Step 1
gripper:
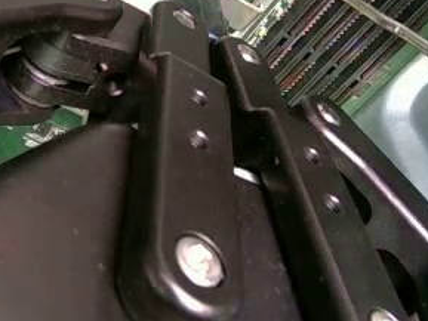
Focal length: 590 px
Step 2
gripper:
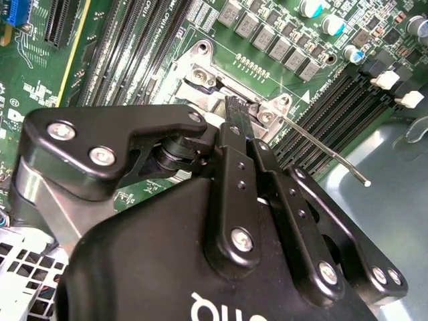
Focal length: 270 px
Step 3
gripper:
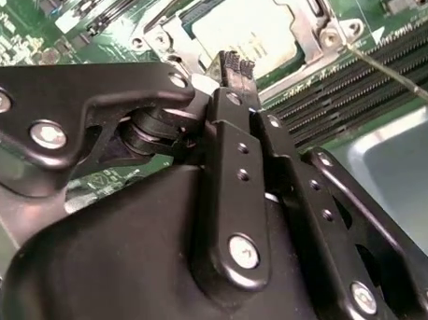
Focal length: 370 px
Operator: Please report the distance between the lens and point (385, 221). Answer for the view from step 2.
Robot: Approximately 14.6cm
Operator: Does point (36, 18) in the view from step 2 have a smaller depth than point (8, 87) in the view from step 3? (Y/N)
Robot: N
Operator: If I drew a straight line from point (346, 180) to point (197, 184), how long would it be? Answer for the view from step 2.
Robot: Approximately 13.5cm
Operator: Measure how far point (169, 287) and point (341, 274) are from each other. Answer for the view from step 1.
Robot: Approximately 2.8cm
